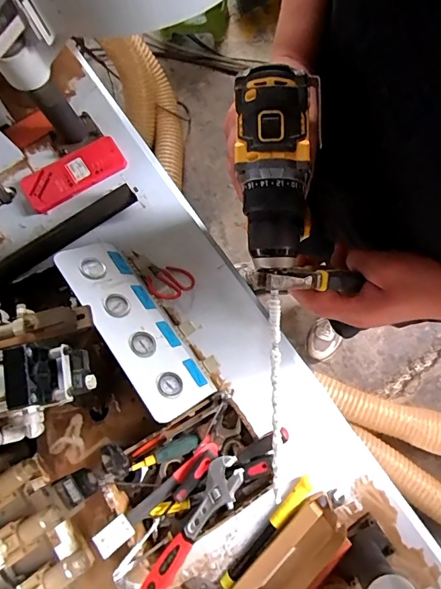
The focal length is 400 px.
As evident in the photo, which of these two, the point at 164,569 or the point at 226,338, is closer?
the point at 164,569

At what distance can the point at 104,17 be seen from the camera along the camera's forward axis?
0.714 meters

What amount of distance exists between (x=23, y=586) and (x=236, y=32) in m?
1.943

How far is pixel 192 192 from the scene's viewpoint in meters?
1.626

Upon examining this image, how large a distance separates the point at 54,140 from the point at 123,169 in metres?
0.183

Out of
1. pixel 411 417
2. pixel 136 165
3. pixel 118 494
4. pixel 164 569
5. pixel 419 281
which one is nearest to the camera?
pixel 419 281

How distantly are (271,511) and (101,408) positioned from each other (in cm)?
40.6

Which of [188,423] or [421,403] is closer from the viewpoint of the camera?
[188,423]

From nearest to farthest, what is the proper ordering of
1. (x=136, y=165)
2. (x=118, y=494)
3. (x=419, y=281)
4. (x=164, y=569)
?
(x=419, y=281)
(x=164, y=569)
(x=118, y=494)
(x=136, y=165)

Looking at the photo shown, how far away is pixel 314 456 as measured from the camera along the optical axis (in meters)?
0.821

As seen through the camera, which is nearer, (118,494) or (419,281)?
(419,281)

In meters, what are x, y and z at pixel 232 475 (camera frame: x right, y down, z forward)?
(0.032, 0.329, 0.749)

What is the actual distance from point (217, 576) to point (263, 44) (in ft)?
6.203

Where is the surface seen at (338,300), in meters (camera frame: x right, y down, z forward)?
(0.110, 0.005, 0.350)

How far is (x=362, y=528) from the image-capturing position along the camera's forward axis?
2.523 ft

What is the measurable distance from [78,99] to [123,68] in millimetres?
475

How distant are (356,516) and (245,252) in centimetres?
96.8

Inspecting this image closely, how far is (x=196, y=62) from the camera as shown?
1.763m

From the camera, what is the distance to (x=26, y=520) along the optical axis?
0.593 metres

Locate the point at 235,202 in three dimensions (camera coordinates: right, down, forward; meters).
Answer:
(0.078, -0.350, 1.534)

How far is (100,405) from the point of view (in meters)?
0.894

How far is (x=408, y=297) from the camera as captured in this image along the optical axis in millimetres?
328

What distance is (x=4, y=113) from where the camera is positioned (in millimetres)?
1041
